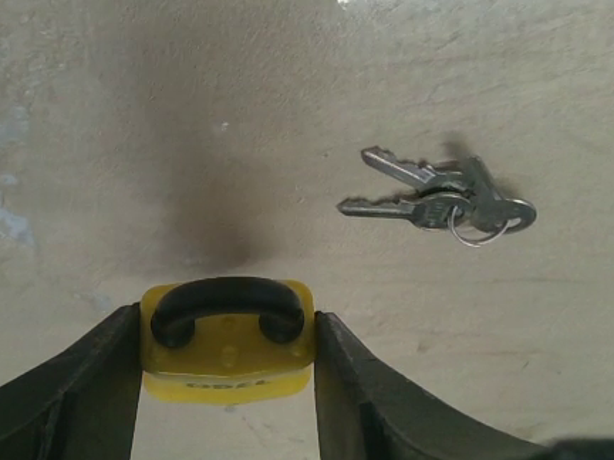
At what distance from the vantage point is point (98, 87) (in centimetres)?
14.0

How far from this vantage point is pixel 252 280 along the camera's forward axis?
0.139m

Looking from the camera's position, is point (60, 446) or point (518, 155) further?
point (518, 155)

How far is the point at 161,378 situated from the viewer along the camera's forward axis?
0.474ft

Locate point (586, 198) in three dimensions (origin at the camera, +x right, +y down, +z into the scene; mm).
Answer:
(87, -10, 181)

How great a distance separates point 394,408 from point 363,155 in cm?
9.2

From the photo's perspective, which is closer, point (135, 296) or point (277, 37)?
point (277, 37)

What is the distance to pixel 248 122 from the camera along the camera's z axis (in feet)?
0.498

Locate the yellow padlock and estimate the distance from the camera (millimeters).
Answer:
[226,357], 143 millimeters

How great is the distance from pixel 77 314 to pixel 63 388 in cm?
12.2

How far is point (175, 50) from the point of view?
0.446 feet

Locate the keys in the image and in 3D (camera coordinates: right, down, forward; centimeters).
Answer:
[431,202], at (3.7, -0.8, 17.0)

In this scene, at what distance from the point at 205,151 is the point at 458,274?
101 mm

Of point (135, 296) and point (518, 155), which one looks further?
point (135, 296)

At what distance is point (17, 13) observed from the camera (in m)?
0.126

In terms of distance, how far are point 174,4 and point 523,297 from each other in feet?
0.523

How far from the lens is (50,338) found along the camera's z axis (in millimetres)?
208

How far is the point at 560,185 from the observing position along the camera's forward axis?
176mm

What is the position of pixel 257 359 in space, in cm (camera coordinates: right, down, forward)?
(-1.3, 3.4, 14.4)
